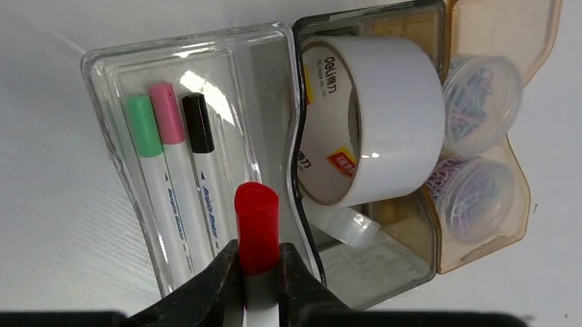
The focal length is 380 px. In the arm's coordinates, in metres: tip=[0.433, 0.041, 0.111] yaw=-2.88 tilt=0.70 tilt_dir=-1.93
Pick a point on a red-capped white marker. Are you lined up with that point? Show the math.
Red-capped white marker: at (257, 229)
Where the gripper would land if lowered straight down: (203, 191)
Error right in the image ~ -0.016 m (as if seen from straight overhead; perspective puts the point's pixel right of the landing spot)
Error up in the image ~ 0.023 m (as if seen from straight overhead; perspective puts the point's pixel below the landing spot)
Image right, in the arm's axes = (cos(yaw), sin(yaw)) = (cos(-2.88), sin(-2.88)) = (-0.966, -0.259)
Image up, in the arm's axes = (-sin(yaw), cos(yaw)) = (0.259, -0.966)
Move = error right * image right + error up * image up = -0.016 * (-0.966, -0.259) + 0.023 * (0.259, -0.966) = (0.021, -0.018) m
Goal = tip + move = (0.433, 0.041) + (0.021, -0.018) = (0.454, 0.023) m
Length of the move = sqrt(0.021**2 + (-0.018)**2) = 0.028 m
Lined up (within 0.02 m)? 0.028 >= 0.02, so no
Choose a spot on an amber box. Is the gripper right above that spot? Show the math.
Amber box: at (514, 11)
Where the gripper would land if lowered straight down: (203, 191)
Error right in the image ~ 0.151 m
Error up in the image ~ 0.096 m
Image right, in the arm's axes = (cos(yaw), sin(yaw)) = (cos(-2.88), sin(-2.88)) = (-0.966, -0.259)
Image up, in the arm's axes = (-sin(yaw), cos(yaw)) = (0.259, -0.966)
Move = error right * image right + error up * image up = 0.151 * (-0.966, -0.259) + 0.096 * (0.259, -0.966) = (-0.121, -0.132) m
Goal = tip + move = (0.433, 0.041) + (-0.121, -0.132) = (0.312, -0.091) m
Length of the move = sqrt((-0.121)**2 + (-0.132)**2) = 0.179 m
Lined up (within 0.02 m)? 0.179 >= 0.02, so no
